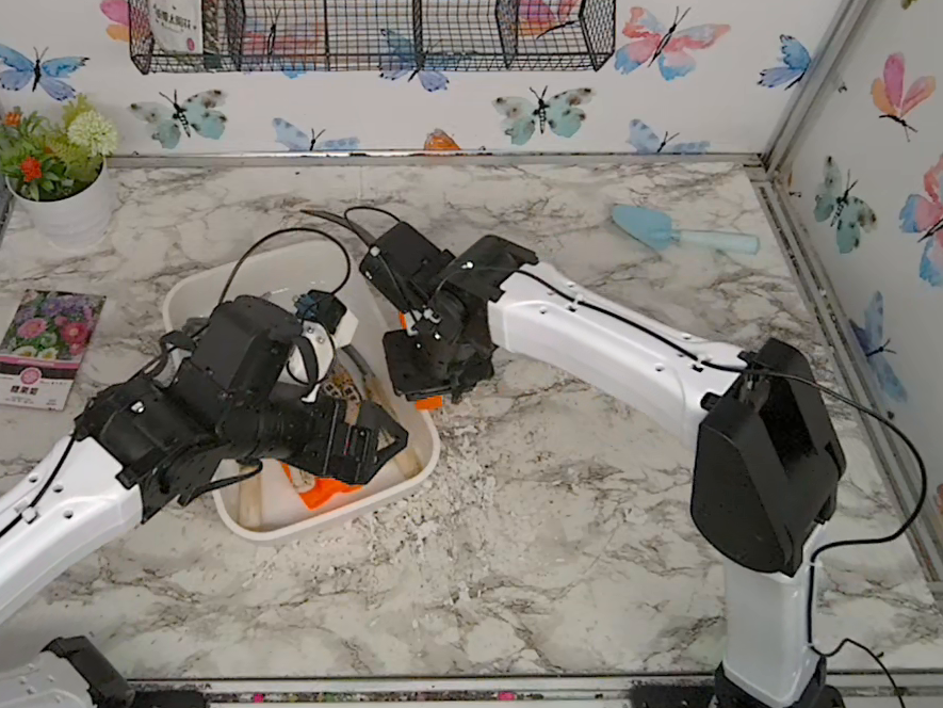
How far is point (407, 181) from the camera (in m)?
1.210
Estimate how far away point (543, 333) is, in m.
0.585
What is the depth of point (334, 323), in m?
0.693
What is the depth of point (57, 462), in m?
0.495
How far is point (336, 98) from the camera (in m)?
1.213
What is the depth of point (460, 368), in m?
0.751
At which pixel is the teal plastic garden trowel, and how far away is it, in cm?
(656, 226), 115.2 cm
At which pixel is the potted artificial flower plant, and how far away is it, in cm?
(55, 175), 102.2 cm
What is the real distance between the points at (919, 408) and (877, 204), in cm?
26.1
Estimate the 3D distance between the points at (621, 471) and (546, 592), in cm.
17.0
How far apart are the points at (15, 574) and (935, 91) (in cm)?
106.1
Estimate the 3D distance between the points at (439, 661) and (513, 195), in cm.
64.3
